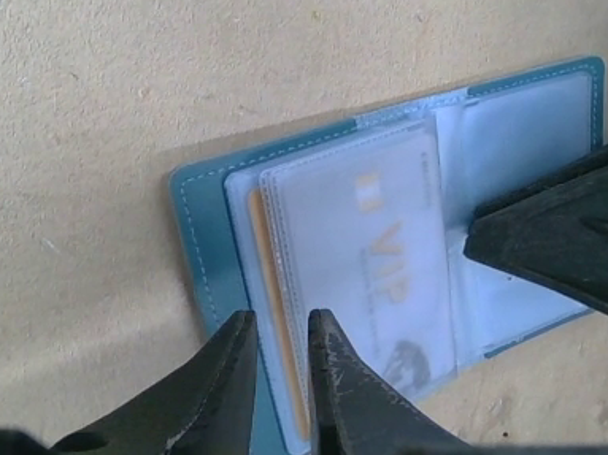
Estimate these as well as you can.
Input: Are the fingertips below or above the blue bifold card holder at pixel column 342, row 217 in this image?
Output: The fingertips appear below the blue bifold card holder at pixel column 342, row 217 in the image.
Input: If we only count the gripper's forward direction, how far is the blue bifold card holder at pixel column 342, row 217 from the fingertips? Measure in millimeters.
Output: Approximately 41 millimeters.
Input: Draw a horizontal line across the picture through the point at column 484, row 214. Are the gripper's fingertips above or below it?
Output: In the picture, the gripper's fingertips are below the point at column 484, row 214.
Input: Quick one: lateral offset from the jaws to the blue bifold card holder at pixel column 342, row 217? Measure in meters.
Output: I'd say 0.016 meters to the right.
